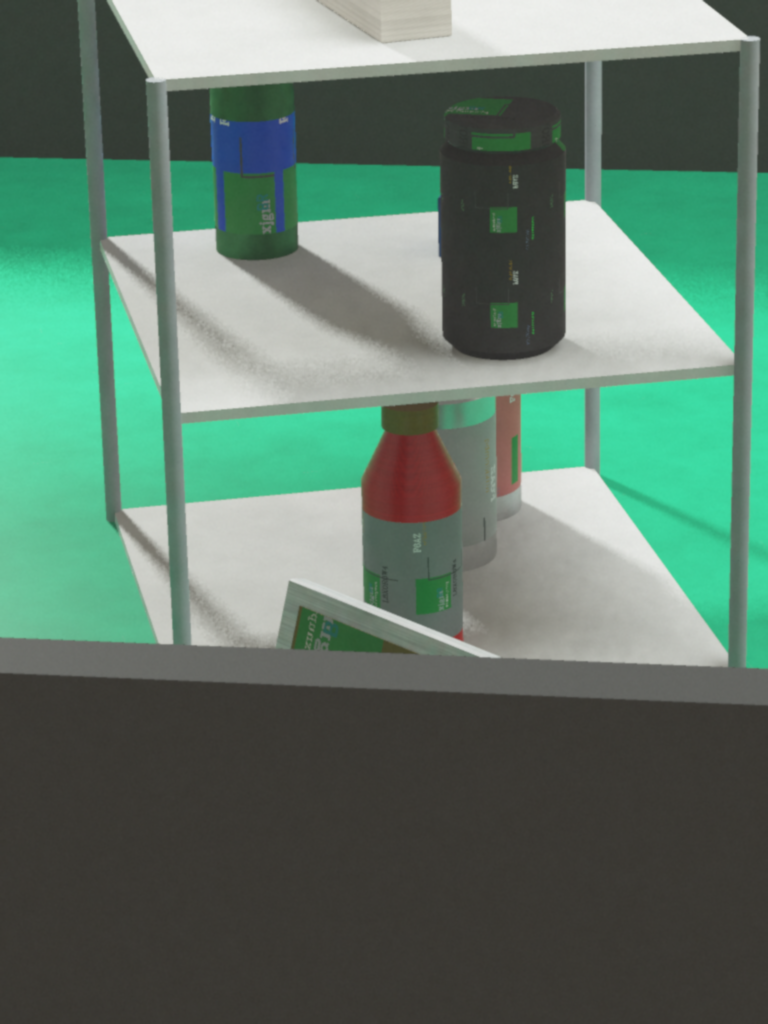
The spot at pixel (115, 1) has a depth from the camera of 6 feet.
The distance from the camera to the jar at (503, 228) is 5 feet.
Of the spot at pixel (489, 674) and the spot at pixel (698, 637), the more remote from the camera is the spot at pixel (698, 637).
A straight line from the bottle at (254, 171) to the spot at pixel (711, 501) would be 1 foot long.
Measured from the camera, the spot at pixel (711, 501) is 7 feet away.
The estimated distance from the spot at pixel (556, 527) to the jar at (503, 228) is 1 foot.
